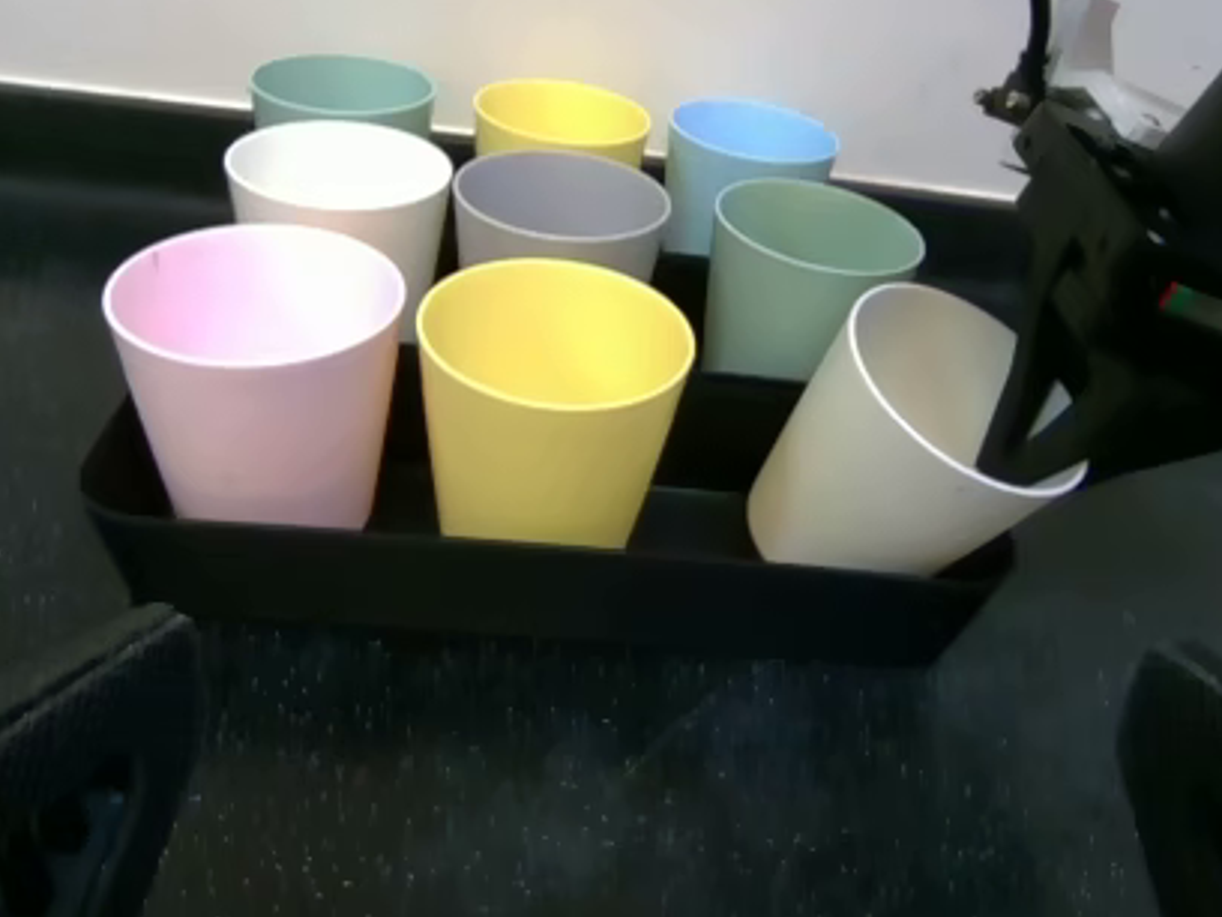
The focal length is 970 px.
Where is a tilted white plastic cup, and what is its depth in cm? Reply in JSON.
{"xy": [891, 445], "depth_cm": 25.5}
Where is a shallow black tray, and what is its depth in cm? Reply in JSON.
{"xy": [543, 588], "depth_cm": 26.9}
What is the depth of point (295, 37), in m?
0.48
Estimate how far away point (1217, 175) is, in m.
0.20
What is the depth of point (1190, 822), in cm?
7.9
